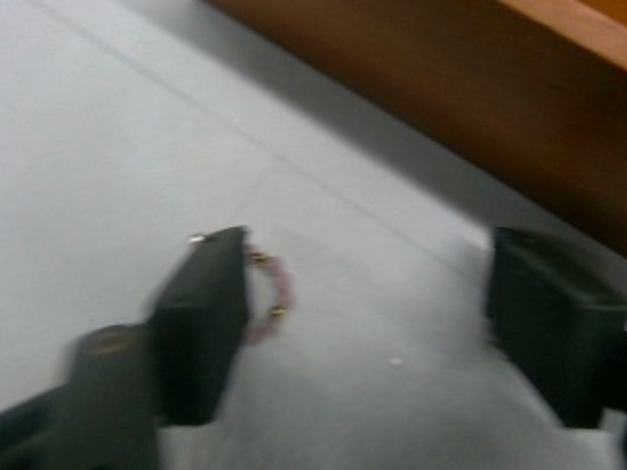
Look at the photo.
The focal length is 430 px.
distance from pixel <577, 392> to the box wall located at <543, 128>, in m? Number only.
0.051
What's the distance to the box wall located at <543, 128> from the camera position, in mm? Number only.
85
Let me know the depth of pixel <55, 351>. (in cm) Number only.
10.7
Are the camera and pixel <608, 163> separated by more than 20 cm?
no
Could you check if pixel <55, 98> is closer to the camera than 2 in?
no
